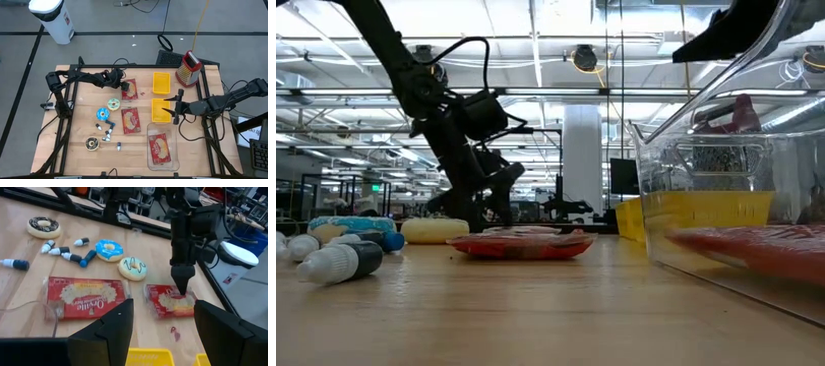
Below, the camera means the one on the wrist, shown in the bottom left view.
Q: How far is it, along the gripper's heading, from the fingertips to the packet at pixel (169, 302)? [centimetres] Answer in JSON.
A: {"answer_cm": 26.3}
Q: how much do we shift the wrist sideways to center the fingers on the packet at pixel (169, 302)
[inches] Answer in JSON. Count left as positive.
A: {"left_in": -1.7}
